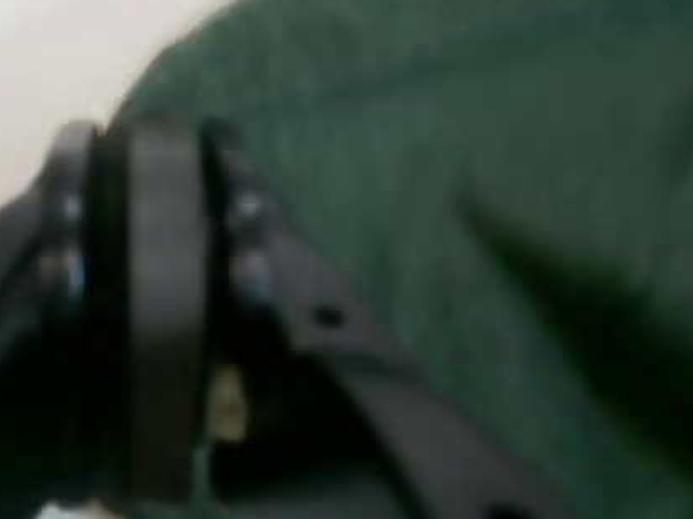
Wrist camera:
Of the spot at pixel (169, 349) and the spot at pixel (10, 171), the lower depth value goes to the spot at pixel (169, 349).
The camera is separated from the spot at pixel (371, 494) by 7.5 cm.
Between the spot at pixel (169, 349) and the spot at pixel (273, 284), the distance is 1.5 cm.
The distance from the camera to the spot at pixel (418, 147) minus the distance to the spot at pixel (273, 284) comes out to 7.5 cm.
The range from the camera to the spot at pixel (50, 311) is 8.7 cm.
Seen from the camera, the spot at pixel (358, 404) lies at a depth of 7.7 cm.
Measured point to point, the spot at pixel (371, 494) and the spot at pixel (358, 404) are 0.7 cm apart.
